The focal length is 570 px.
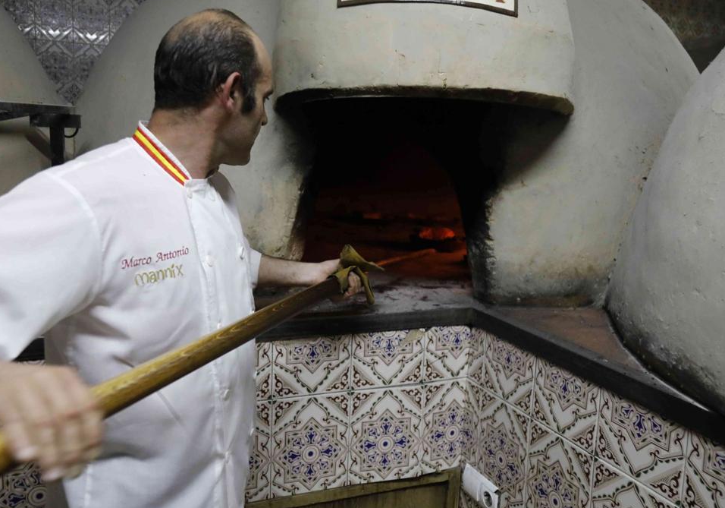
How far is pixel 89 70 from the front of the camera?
2774 millimetres

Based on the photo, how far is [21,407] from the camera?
0.55m

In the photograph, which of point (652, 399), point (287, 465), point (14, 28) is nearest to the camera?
point (652, 399)

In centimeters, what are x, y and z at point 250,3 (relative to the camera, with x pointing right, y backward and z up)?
(-41, -206, 92)

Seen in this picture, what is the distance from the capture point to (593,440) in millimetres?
1574

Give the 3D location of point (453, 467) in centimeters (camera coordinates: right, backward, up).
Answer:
(34, -218, -79)

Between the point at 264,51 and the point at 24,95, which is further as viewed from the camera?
the point at 24,95

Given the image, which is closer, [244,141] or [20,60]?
[244,141]

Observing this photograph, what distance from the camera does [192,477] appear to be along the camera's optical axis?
1.15 m

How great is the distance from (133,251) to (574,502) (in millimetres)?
1372

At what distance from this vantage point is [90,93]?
2325 millimetres

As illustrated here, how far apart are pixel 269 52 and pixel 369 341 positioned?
1.04 meters

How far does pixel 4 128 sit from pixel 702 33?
5059 mm

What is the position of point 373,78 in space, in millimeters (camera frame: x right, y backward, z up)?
(29, -1560, 480)

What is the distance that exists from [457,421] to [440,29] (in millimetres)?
1369

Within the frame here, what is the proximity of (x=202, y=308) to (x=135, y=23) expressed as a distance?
1.76m

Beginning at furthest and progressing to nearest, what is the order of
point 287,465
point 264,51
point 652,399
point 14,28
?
point 14,28 → point 287,465 → point 652,399 → point 264,51

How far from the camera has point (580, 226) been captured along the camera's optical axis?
2057 mm

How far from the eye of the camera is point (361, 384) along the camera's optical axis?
194 centimetres

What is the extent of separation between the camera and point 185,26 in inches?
43.0

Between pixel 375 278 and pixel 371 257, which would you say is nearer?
pixel 375 278

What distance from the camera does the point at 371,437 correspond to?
1998 millimetres

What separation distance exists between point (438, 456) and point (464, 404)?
0.21 m
